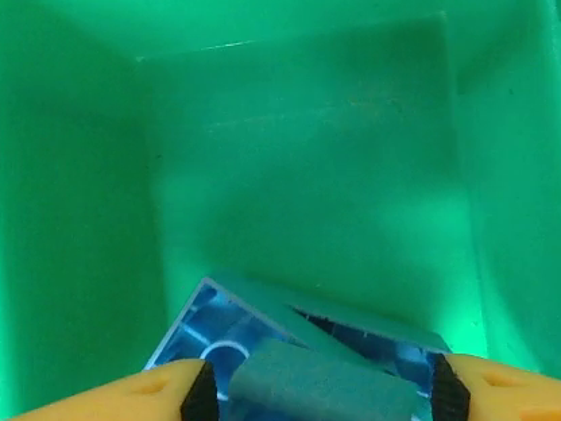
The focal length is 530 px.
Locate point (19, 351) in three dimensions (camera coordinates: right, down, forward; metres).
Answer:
(-0.048, 0.026, 0.101)

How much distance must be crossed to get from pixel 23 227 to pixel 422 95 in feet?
0.376

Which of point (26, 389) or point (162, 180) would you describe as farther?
point (162, 180)

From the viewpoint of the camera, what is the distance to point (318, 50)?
163 mm

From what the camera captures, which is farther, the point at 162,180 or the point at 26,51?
the point at 162,180

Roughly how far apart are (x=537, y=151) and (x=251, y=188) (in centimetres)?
9.2

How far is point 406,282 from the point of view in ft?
0.532

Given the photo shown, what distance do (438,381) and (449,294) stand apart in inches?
2.97

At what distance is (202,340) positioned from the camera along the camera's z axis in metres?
0.124

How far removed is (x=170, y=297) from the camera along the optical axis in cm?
17.3

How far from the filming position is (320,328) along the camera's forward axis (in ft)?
0.451

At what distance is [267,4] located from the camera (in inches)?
5.46

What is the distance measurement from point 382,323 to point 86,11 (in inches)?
4.47

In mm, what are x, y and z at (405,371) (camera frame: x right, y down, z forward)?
(32, 42, 137)

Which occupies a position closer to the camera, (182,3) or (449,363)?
(449,363)

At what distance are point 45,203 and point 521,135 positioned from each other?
10.0cm

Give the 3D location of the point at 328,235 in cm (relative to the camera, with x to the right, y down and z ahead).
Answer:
(1.5, 0.8, 16.5)

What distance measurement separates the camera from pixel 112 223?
0.467ft

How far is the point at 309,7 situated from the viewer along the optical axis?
14.3cm

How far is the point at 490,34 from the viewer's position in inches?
4.50

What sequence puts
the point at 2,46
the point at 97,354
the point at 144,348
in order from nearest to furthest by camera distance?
1. the point at 2,46
2. the point at 97,354
3. the point at 144,348

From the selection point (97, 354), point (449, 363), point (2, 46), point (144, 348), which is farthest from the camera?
point (144, 348)

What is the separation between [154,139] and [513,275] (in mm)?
114
